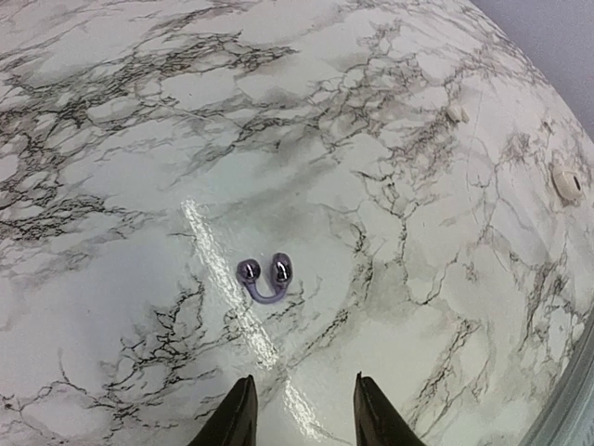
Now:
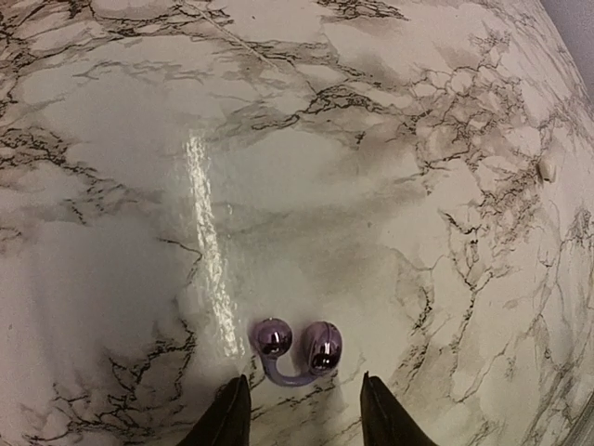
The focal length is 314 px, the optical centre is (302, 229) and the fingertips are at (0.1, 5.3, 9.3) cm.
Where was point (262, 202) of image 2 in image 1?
[224, 199]
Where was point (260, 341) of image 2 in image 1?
[242, 275]
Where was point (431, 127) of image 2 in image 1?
[331, 120]
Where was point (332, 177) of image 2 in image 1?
[264, 173]
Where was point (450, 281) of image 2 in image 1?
[376, 215]
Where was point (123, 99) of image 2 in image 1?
[129, 166]
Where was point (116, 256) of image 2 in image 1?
[147, 250]
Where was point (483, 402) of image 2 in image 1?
[451, 303]
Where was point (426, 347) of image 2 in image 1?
[371, 264]
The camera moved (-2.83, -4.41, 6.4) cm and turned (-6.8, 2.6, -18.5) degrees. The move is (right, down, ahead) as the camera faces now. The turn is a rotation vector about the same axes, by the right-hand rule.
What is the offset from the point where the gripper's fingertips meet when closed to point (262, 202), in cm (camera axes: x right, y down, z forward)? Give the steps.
In image 1: (224, 199)
Lens distortion: small
Corrected for the turn = (224, 199) rotated by (6.8, -2.6, 18.5) degrees = (227, 134)
Parallax in y = 134 − 202 = -68 px
Pixels from centre = 134 − 229 = -95 px
Depth = (focal length × move down − pixels from centre × move ahead) ÷ parallax = (314 × (-4.41) − (-95) × 6.4) ÷ (-68) = (-1384.74 − (-608)) ÷ (-68) = -776.74 ÷ (-68) = 11.4 cm
Right of the camera = (x − centre x) × depth ÷ focal length = (262 − 302) × 11.4 ÷ 314 = -1.5 cm
Down from the camera = (y − centre y) × depth ÷ focal length = (202 − 229) × 11.4 ÷ 314 = -1.0 cm
From the fingertips = (right, down, depth) − fingertips = (-1.5, -1.0, 11.4) − (0.1, 5.3, 9.3) = (-1.6, -6.3, 2.1) cm
If I closed now, would that point be between the fingertips? no
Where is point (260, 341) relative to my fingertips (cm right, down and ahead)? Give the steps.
In image 1: (242, 275)
Lens distortion: small
Corrected for the turn = (242, 275) rotated by (6.8, -2.6, 18.5) degrees = (222, 215)
Parallax in y = 215 − 341 = -126 px
Pixels from centre = 215 − 229 = -14 px
Depth = (focal length × move down − pixels from centre × move ahead) ÷ parallax = (314 × (-4.41) − (-14) × 6.4) ÷ (-126) = (-1384.74 − (-89.6)) ÷ (-126) = -1295.14 ÷ (-126) = 10.3 cm
Right of the camera ≈ -1.4 cm
Down from the camera ≈ 3.8 cm
From the fingertips = (right, down, depth) − fingertips = (-1.4, 3.8, 10.3) − (0.1, 5.3, 9.3) = (-1.5, -1.5, 1.0) cm
If I closed now, would that point be between the fingertips? maybe
